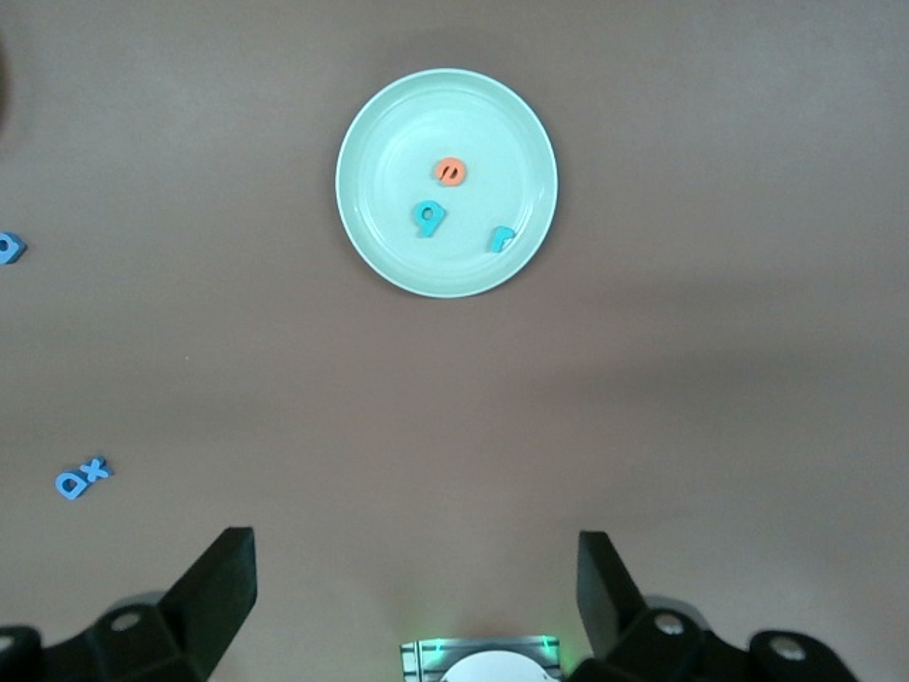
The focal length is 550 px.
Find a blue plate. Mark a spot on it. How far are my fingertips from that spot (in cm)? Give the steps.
Where the fingertips would meet: at (421, 543), depth ≈ 16.4 cm
Blue plate: at (436, 114), depth ≈ 49.1 cm
Ahead = object depth - fingertip depth = 49.1 - 16.4 = 32.7 cm
Right of the fingertips ≈ -0.8 cm
Down from the fingertips ≈ -26.5 cm
Distance = √(ahead² + right² + down²) = √(32.7² + (-0.8)² + (-26.5)²) = 42.1 cm
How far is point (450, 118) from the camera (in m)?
0.493
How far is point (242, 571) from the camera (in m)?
0.142
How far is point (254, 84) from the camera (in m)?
0.489
